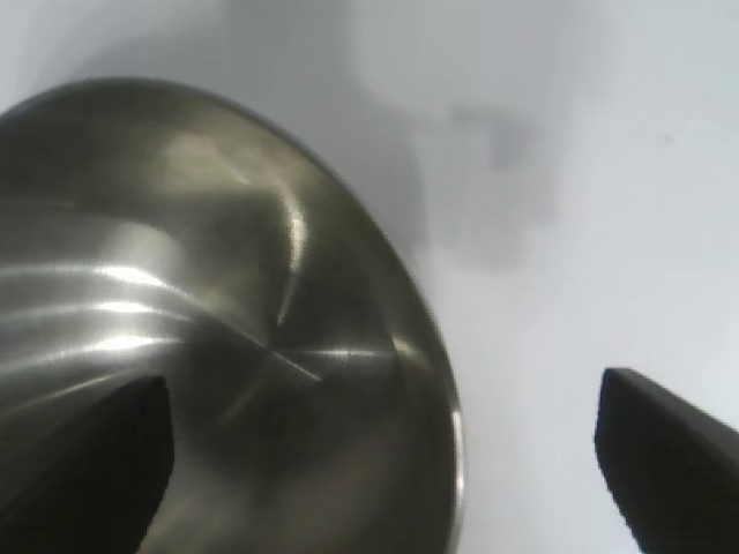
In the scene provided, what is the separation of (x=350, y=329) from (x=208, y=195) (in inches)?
3.14

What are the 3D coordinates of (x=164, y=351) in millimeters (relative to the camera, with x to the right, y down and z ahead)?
(-93, 39, 266)

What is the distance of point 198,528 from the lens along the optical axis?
0.812 feet

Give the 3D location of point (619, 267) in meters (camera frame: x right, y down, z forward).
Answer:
(0.092, 0.001, 0.222)

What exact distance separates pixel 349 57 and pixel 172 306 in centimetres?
13.1

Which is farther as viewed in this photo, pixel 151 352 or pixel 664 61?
pixel 151 352

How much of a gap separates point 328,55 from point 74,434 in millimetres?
189

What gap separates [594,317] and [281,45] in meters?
0.17

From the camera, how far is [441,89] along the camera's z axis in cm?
23.3

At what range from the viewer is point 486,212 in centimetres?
23.3

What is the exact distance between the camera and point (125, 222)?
247 mm

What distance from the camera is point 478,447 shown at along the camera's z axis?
0.792 feet

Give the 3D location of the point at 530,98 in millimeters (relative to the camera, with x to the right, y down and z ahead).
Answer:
(59, -63, 225)

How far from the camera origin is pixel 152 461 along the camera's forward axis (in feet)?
0.37

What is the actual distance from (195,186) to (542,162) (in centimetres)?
13.6

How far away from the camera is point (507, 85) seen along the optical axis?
0.23 m

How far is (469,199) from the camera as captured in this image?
234mm

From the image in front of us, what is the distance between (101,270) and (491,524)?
19.5 cm

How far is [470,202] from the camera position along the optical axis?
0.23m

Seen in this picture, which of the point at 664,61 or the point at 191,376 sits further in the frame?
the point at 191,376
